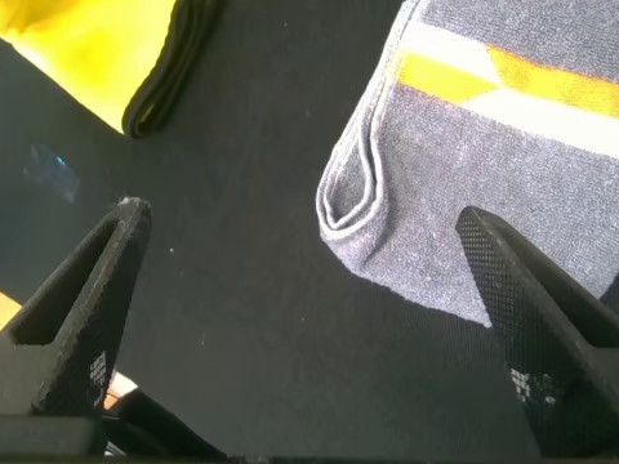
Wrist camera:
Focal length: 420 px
the spot at 445,257 distance from lens: 23.1 centimetres
the spot at 490,156 z distance from camera: 23.1 centimetres
additional distance the spot at 431,444 beyond the spot at 426,184: 7.1 centimetres
the spot at 200,193 distance to camera: 32.5 centimetres
the spot at 18,270 distance from viewpoint: 38.5 centimetres
distance camera to the spot at 314,200: 30.4 centimetres
